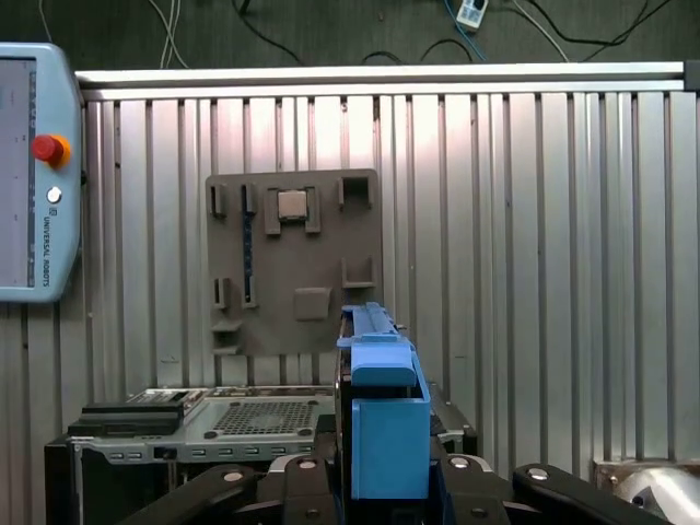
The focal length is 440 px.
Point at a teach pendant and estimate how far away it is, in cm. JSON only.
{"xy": [33, 175], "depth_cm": 49.4}
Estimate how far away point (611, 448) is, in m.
0.531
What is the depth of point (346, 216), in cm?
52.3
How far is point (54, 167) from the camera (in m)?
0.489
